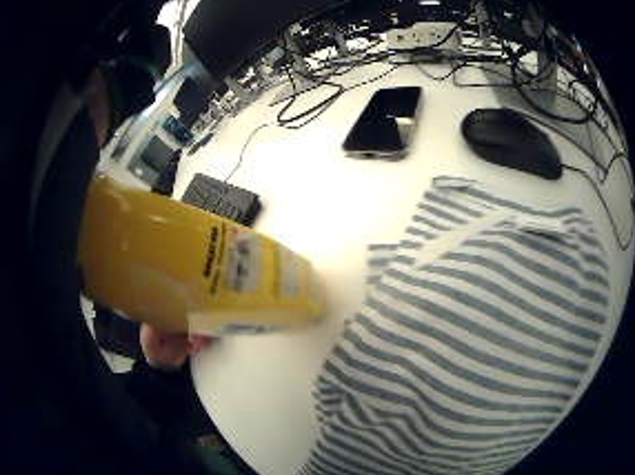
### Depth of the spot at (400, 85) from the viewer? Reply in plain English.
From the lens, the spot at (400, 85) is about 0.159 meters away.

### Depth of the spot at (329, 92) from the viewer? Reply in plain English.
From the lens, the spot at (329, 92) is about 0.227 meters away.

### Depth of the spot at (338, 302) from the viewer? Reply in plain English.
From the lens, the spot at (338, 302) is about 0.107 meters away.

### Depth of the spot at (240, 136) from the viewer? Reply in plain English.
From the lens, the spot at (240, 136) is about 0.305 meters away.

